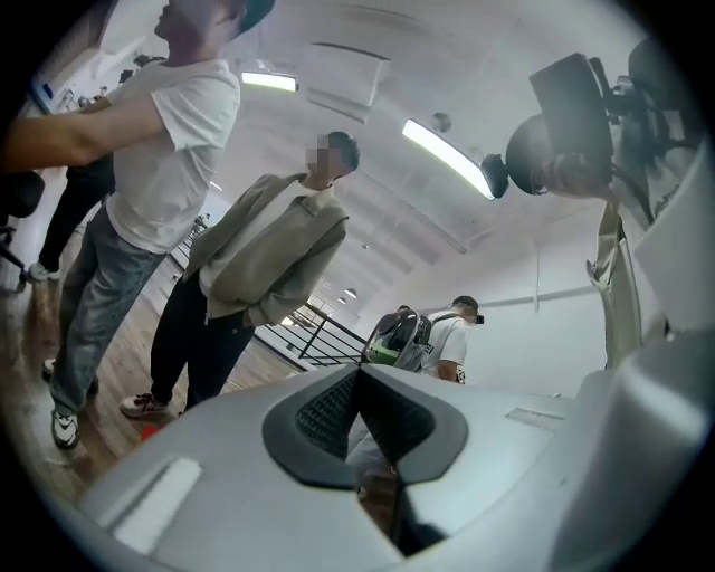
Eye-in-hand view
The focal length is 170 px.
farther item, the point at (203,306) vs the point at (308,380) = point at (203,306)
nearer the camera, the point at (249,391) or the point at (305,234) = point at (249,391)
the point at (270,322)-the point at (341,387) closer to camera = point at (341,387)
